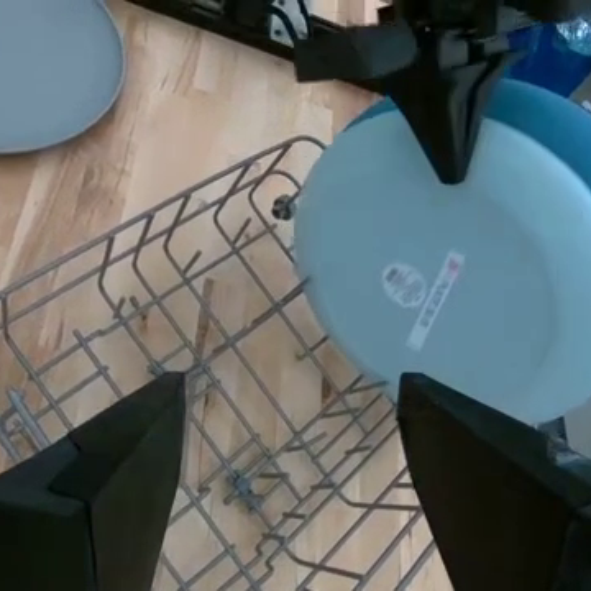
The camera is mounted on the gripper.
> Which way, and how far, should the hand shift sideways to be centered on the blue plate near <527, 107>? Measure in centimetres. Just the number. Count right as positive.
16.8
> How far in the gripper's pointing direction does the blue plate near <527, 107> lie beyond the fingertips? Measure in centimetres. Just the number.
25.9
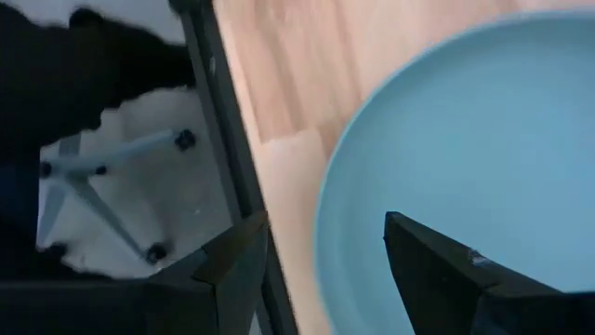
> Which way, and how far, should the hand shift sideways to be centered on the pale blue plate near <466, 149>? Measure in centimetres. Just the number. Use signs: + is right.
6.5
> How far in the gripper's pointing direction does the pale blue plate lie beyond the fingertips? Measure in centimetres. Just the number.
3.4
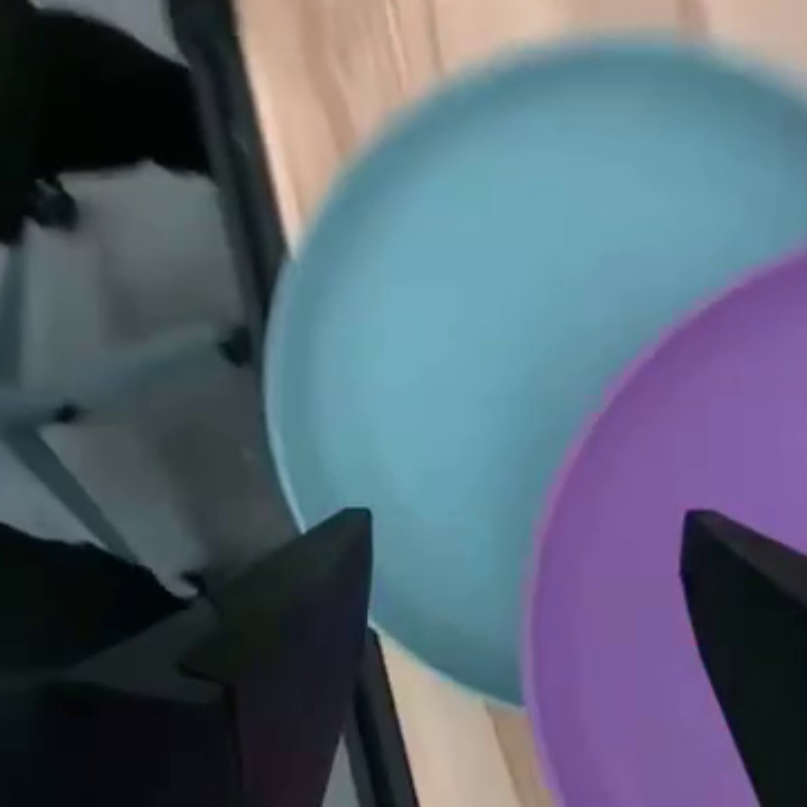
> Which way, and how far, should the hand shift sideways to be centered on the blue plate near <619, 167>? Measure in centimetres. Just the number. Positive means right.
3.4
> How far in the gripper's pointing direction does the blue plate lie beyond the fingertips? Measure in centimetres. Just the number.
11.9
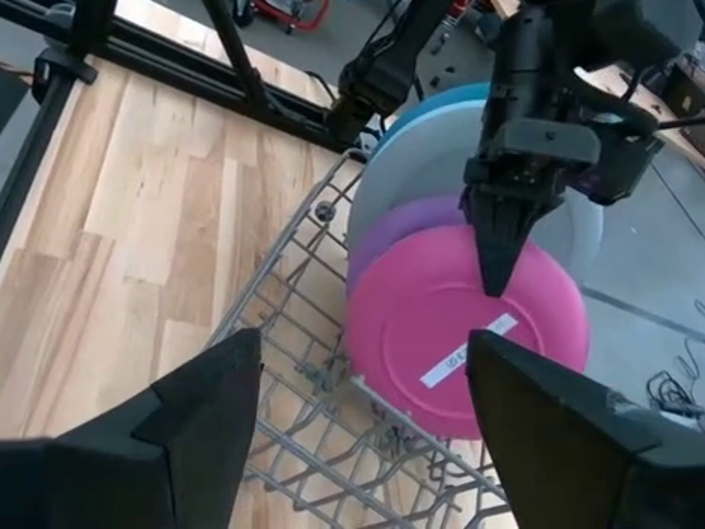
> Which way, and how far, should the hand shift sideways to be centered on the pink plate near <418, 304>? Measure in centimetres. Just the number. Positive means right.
6.4
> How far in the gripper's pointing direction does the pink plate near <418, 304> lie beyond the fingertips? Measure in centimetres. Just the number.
23.6
